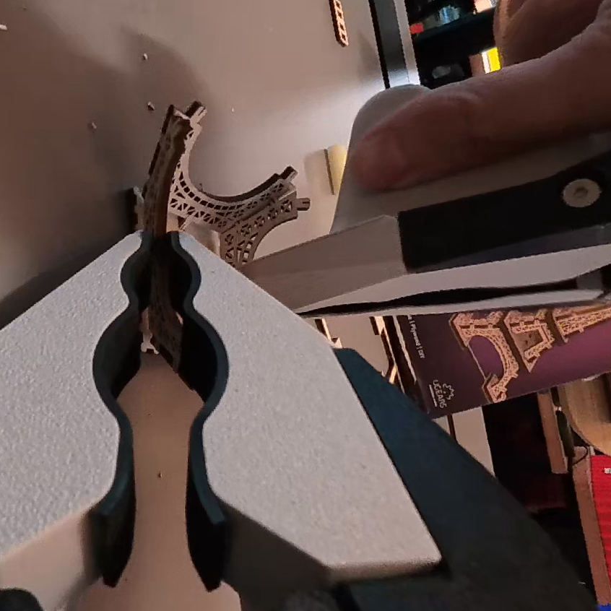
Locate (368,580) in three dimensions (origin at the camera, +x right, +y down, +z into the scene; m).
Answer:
(0.006, 0.030, 0.068)

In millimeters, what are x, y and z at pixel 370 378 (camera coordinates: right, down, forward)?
(9, 11, 94)

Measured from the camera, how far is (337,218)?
16.7 centimetres

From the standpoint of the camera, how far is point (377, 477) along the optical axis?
0.079 meters

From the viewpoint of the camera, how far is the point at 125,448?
0.242 ft

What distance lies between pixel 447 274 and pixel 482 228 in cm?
1.8

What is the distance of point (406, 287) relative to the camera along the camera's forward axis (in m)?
0.160

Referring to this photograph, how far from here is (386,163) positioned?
0.153 meters

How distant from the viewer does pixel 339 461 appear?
0.079m

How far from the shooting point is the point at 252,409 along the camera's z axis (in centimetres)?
8.4

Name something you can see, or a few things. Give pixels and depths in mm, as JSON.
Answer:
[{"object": "purple box", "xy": [533, 353], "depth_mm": 385}]

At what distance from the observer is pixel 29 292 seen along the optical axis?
0.118 meters
